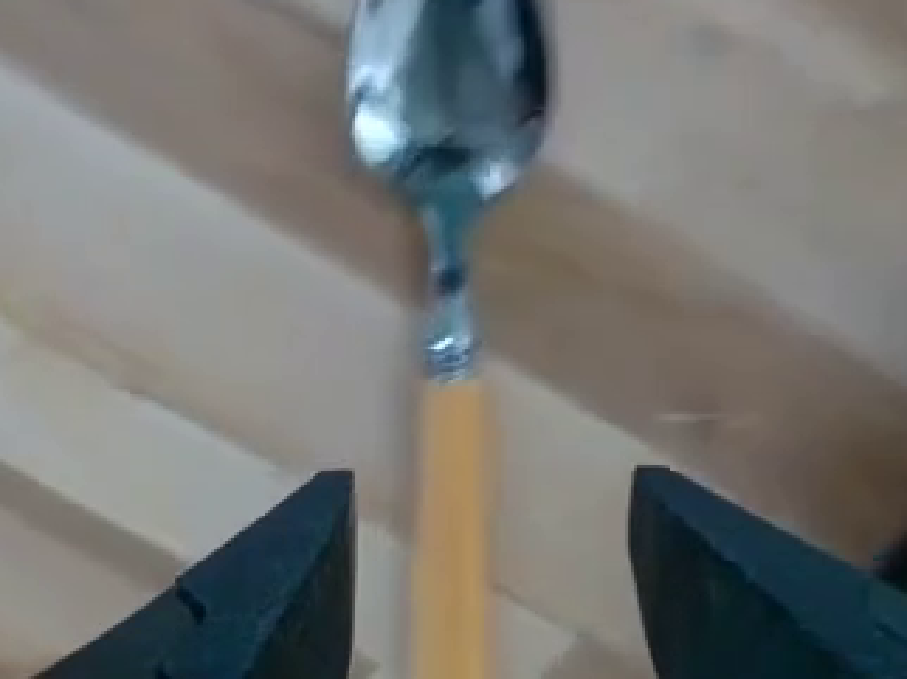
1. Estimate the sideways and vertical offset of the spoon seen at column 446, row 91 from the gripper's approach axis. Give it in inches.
It's 0.2 in to the left and 1.5 in up.
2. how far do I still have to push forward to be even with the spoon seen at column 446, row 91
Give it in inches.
Looks like 3.8 in.
